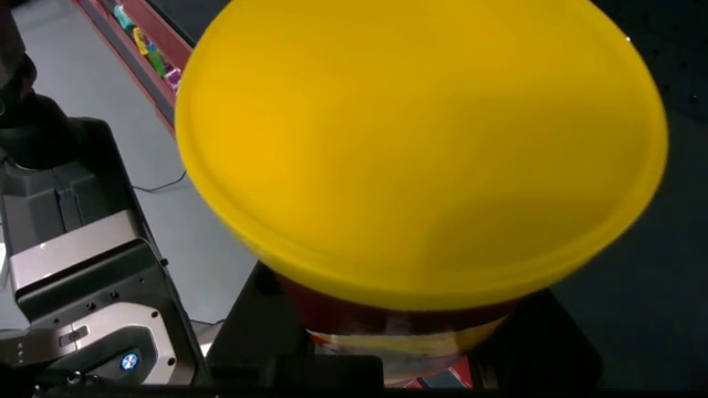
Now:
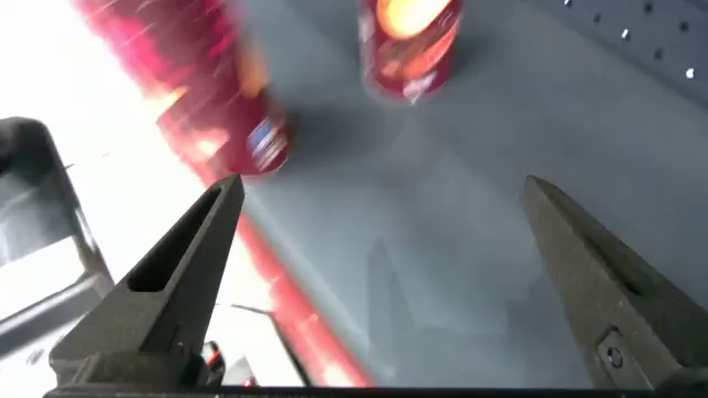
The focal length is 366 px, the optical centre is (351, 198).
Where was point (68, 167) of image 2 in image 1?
[123, 158]
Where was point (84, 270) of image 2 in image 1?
[135, 238]
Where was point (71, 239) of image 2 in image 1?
[125, 213]
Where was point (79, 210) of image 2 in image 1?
[131, 191]
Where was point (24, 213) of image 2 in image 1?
[85, 193]
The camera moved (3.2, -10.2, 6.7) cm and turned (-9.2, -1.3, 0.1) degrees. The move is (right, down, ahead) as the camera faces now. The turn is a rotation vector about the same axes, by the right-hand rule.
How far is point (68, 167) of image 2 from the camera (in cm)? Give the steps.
Same point in image 1: (123, 158)
Lens distortion: small
With the camera's turn undone = (123, 158) rotated by (9.2, 1.3, -0.1) degrees = (127, 98)
Parallax in y = 98 - 167 = -69 px
Pixels from centre = 98 - 198 = -100 px
Depth = (focal length * move down - pixels from centre * move ahead) / parallax = (366 * (-10.2) - (-100) * 6.7) / (-69) = (-3733.2 - (-670)) / (-69) = -3063.2 / (-69) = 44.4 cm
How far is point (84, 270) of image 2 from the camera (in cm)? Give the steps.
Same point in image 1: (135, 238)
Lens distortion: small
With the camera's turn undone = (135, 238) rotated by (9.2, 1.3, -0.1) degrees = (147, 179)
Parallax in y = 179 - 270 = -91 px
Pixels from centre = 179 - 198 = -19 px
Depth = (focal length * move down - pixels from centre * move ahead) / parallax = (366 * (-10.2) - (-19) * 6.7) / (-91) = (-3733.2 - (-127.3)) / (-91) = -3605.9 / (-91) = 39.6 cm
